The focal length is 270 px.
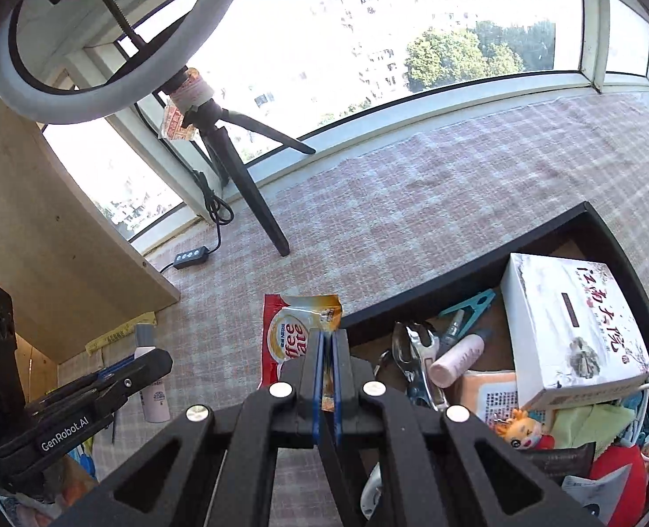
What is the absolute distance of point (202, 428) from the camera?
0.188ft

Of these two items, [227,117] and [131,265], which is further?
[131,265]

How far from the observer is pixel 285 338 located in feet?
0.462

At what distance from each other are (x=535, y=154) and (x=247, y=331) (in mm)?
434

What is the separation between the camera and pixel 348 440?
0.064 m

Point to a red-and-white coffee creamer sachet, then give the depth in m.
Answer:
(285, 338), 0.141 m

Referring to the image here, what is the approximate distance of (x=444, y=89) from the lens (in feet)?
1.140

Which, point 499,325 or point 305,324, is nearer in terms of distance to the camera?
point 305,324

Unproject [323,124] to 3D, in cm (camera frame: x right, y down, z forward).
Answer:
(-0.2, -21.0, 37.2)

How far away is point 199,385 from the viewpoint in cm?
27.0

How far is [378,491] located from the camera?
13.0cm

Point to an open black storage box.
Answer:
(459, 271)

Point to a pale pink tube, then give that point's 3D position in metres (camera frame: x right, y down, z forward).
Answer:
(457, 357), at (0.091, 0.064, 0.162)

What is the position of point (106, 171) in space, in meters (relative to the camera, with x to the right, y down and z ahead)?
(-0.349, -0.148, 0.310)

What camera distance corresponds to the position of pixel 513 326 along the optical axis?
6.36 inches

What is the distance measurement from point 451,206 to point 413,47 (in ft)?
0.832

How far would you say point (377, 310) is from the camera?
0.659 ft

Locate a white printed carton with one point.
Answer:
(569, 320)

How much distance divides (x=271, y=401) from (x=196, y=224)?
0.398m

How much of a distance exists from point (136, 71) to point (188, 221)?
28.4cm
